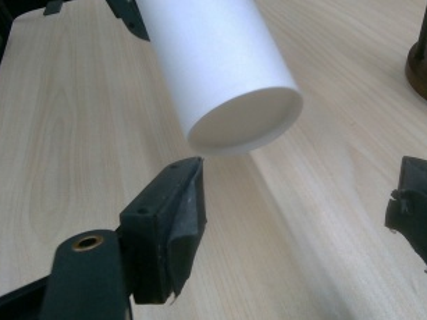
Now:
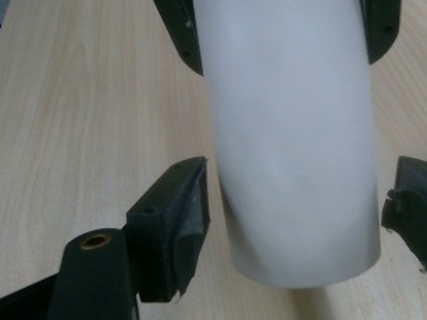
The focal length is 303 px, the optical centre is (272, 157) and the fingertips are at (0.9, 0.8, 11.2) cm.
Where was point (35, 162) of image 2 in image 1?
[31, 174]
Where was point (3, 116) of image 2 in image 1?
[1, 147]
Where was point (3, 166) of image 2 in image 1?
[4, 181]
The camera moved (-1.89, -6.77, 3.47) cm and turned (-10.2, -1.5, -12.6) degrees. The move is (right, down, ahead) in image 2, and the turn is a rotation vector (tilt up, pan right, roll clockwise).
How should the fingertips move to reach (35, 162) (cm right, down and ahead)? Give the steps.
In image 1: (31, 174)
Lens distortion: small
Corrected for the turn = (31, 174) rotated by (10.2, 1.5, 12.6) degrees = (47, 68)
Disparity in y = 68 − 162 = -94 px
Pixels from centre = 68 − 157 = -89 px
Depth = (focal length × move down − pixels from centre × move ahead) ÷ disparity = (303 × (-6.77) − (-89) × 3.47) ÷ (-94) = (-2051.31 − (-308.83)) ÷ (-94) = -1742.48 ÷ (-94) = 18.5 cm
Right of the camera ≈ -14.7 cm
Down from the camera ≈ 0.3 cm
Offset = (right, down, depth) − fingertips = (-14.7, 0.3, 18.5) − (0.9, 0.8, 11.2) = (-15.6, -0.5, 7.3) cm
Between the fingers? no
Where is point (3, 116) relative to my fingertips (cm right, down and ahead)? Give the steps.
In image 1: (1, 147)
Lens distortion: small
Corrected for the turn = (1, 147) rotated by (10.2, 1.5, 12.6) degrees = (19, 34)
Disparity in y = 34 − 116 = -82 px
Pixels from centre = 34 − 157 = -123 px
Depth = (focal length × move down − pixels from centre × move ahead) ÷ disparity = (303 × (-6.77) − (-123) × 3.47) ÷ (-82) = (-2051.31 − (-426.81)) ÷ (-82) = -1624.5 ÷ (-82) = 19.8 cm
Right of the camera ≈ -17.8 cm
Down from the camera ≈ -2.7 cm
Offset = (right, down, depth) − fingertips = (-17.8, -2.7, 19.8) − (0.9, 0.8, 11.2) = (-18.7, -3.5, 8.6) cm
Between the fingers? no
